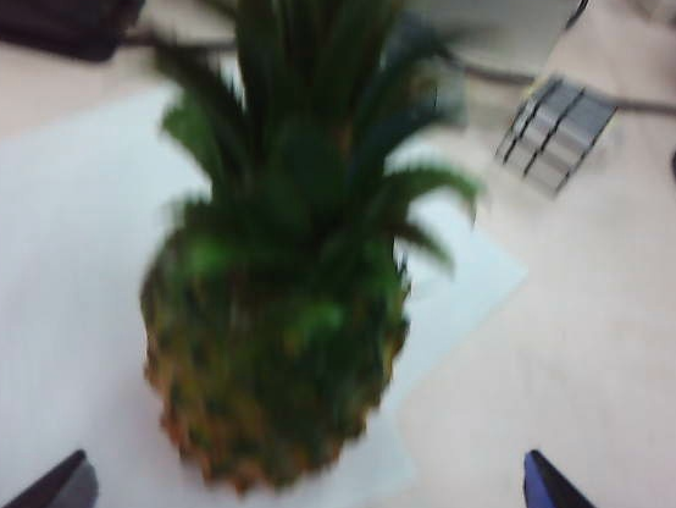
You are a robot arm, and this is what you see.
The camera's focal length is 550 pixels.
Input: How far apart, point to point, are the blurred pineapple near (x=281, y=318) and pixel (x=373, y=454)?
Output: about 0.135m
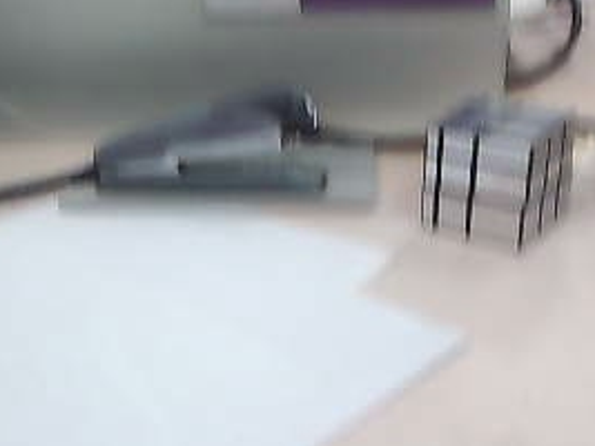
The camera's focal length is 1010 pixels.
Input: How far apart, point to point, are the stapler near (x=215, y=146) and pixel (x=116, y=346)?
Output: about 0.173m
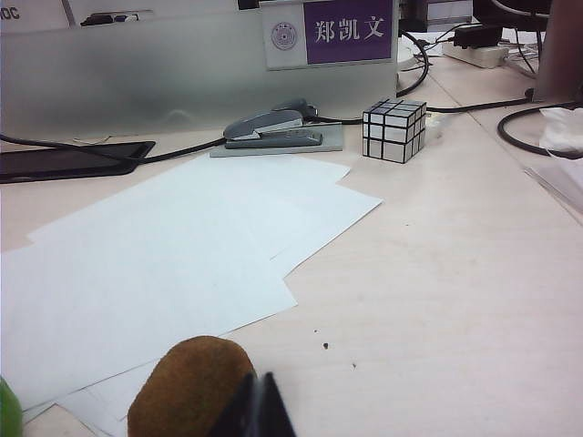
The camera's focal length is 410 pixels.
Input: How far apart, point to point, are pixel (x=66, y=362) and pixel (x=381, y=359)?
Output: about 0.212m
